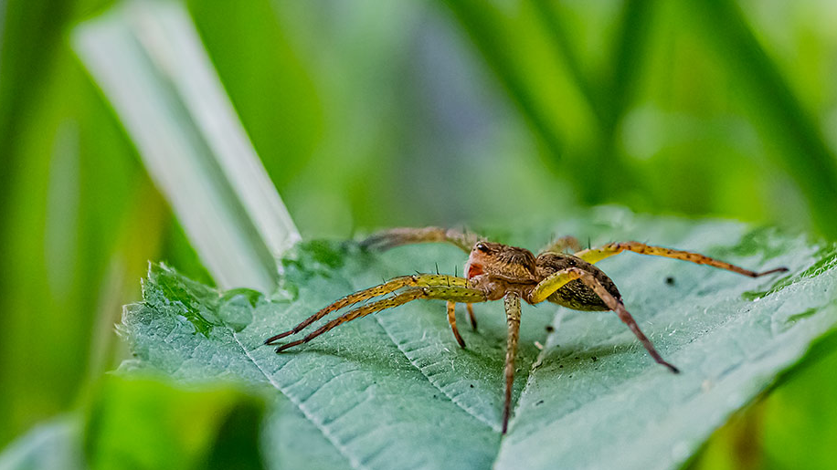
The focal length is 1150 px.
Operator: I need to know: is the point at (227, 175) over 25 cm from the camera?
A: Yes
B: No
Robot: B
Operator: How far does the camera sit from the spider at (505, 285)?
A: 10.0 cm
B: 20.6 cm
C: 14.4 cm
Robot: A
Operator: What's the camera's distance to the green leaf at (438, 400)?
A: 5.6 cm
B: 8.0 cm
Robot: B
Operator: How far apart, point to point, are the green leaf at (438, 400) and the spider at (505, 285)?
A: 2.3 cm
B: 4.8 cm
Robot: A
